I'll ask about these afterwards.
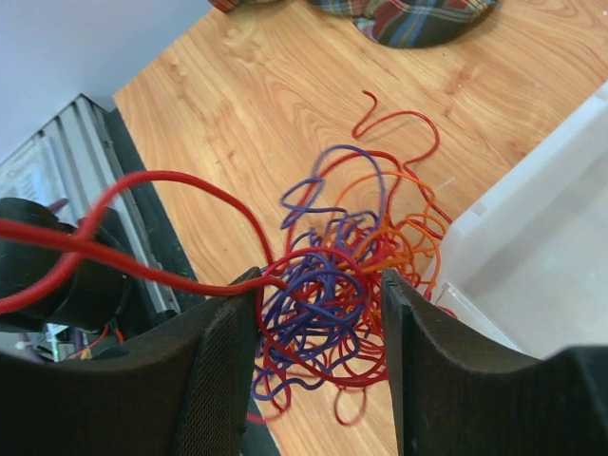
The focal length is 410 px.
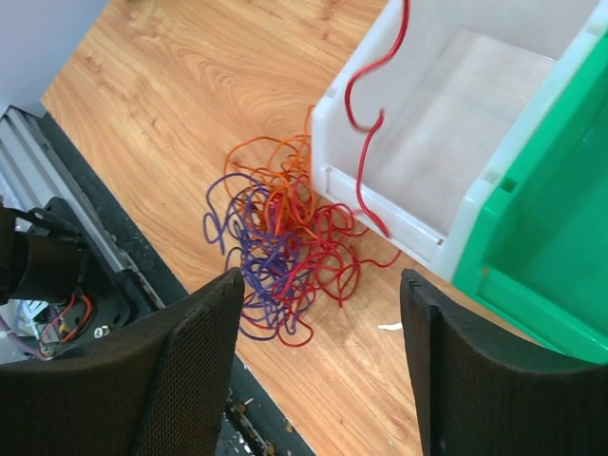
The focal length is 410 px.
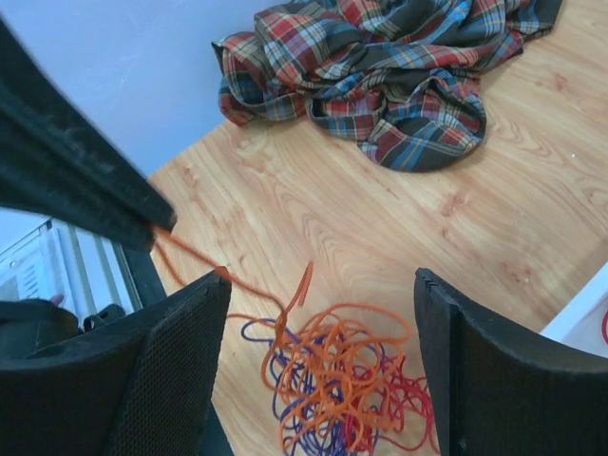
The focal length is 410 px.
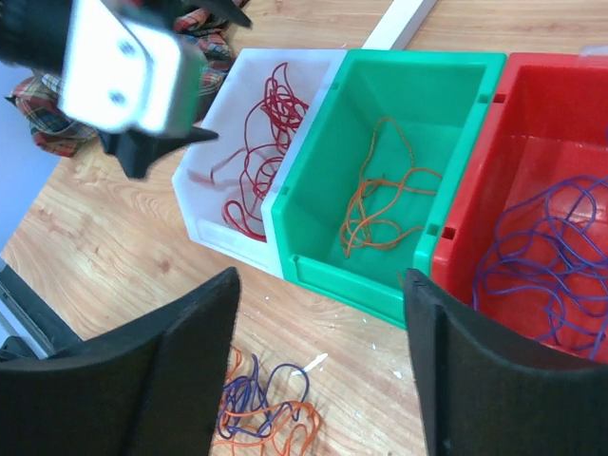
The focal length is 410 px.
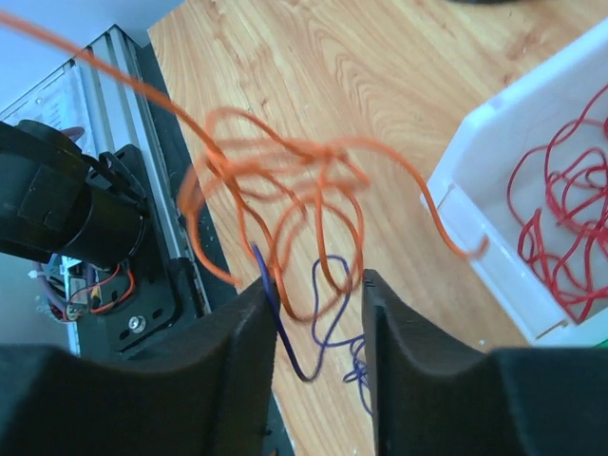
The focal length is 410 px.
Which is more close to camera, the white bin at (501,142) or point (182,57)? the white bin at (501,142)
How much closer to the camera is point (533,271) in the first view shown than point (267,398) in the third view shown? 95 millimeters
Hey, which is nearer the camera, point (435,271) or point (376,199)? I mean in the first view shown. point (435,271)
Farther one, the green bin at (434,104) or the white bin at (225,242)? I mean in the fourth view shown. the white bin
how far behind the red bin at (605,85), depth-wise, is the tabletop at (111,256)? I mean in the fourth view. about 286 millimeters
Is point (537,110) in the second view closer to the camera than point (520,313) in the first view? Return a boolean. true
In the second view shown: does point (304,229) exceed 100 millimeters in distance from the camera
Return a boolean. true
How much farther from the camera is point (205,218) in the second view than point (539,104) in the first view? 93 millimeters
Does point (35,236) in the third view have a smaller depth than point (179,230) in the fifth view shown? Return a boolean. false
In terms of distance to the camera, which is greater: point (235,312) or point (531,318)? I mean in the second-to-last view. point (531,318)
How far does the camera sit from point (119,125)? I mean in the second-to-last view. about 182 millimeters
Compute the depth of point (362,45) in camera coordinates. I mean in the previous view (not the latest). about 420 millimeters
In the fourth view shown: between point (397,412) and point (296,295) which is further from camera point (296,295)
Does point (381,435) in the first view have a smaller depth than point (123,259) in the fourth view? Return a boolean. true
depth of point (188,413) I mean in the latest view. about 60 millimeters
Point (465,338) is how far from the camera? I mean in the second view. about 80 millimeters
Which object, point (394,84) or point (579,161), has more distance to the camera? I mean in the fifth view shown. point (394,84)
